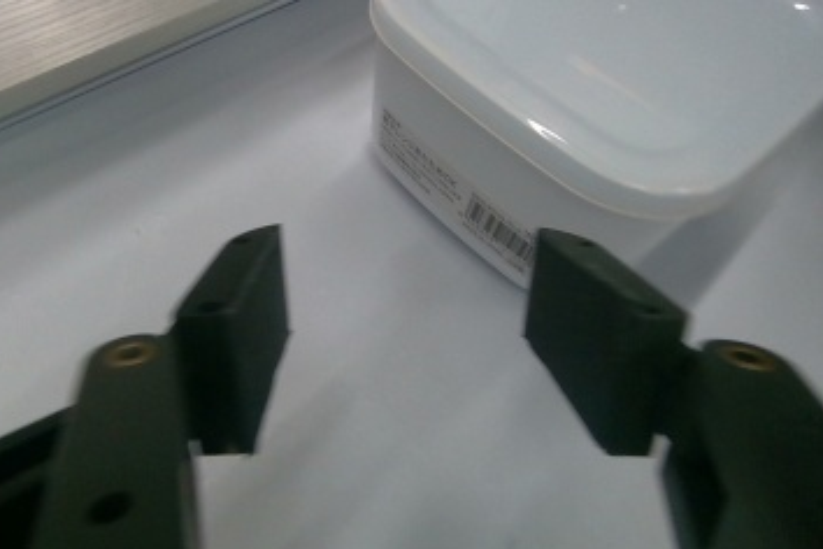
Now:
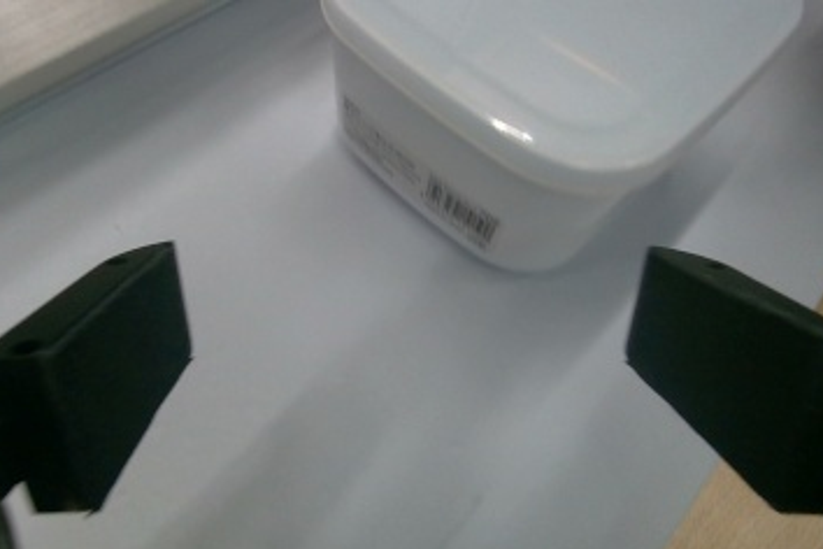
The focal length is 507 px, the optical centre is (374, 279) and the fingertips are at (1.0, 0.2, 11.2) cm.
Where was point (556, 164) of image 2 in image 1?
[615, 184]
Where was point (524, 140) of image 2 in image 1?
[581, 157]
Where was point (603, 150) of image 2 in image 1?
[665, 174]
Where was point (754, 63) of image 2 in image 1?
[809, 104]
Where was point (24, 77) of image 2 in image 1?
[53, 73]
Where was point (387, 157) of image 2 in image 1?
[425, 173]
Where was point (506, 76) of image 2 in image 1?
[559, 91]
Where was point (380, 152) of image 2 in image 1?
[418, 168]
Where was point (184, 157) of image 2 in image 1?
[212, 163]
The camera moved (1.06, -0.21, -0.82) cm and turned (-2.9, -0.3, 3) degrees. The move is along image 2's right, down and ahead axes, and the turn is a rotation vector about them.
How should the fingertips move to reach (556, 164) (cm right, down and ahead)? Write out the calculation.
Match in image 1: (615, 184)
Lens distortion: small
Corrected for the turn = (615, 184) rotated by (2.9, 0.3, -3) degrees = (615, 144)
Shift in x = 615 − 556 = 59 px
Pixels from centre = 615 − 374 = 241 px
Depth = (focal length × move right − pixels from centre × move ahead) / shift = (507 × 1.06 − 241 × (-0.82)) / 59 = (537.42 − (-197.62)) / 59 = 735.04 / 59 = 12.5 cm
Right of the camera = (x − centre x) × depth / focal length = (556 − 374) × 12.5 / 507 = 4.5 cm
Down from the camera = (y − centre y) × depth / focal length = (164 − 279) × 12.5 / 507 = -2.8 cm
Offset = (right, down, depth) − fingertips = (4.5, -2.8, 12.5) − (1.0, 0.2, 11.2) = (3.5, -3.0, 1.3) cm
Between the fingers? no
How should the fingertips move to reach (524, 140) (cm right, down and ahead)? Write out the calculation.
Match in image 1: (581, 157)
Lens distortion: small
Corrected for the turn = (581, 157) rotated by (2.9, 0.3, -3) degrees = (580, 118)
Shift in x = 580 − 524 = 56 px
Pixels from centre = 580 − 374 = 206 px
Depth = (focal length × move right − pixels from centre × move ahead) / shift = (507 × 1.06 − 206 × (-0.82)) / 56 = (537.42 − (-168.92)) / 56 = 706.34 / 56 = 12.6 cm
Right of the camera = (x − centre x) × depth / focal length = (524 − 374) × 12.6 / 507 = 3.7 cm
Down from the camera = (y − centre y) × depth / focal length = (140 − 279) × 12.6 / 507 = -3.5 cm
Offset = (right, down, depth) − fingertips = (3.7, -3.5, 12.6) − (1.0, 0.2, 11.2) = (2.7, -3.7, 1.4) cm
Between the fingers? no
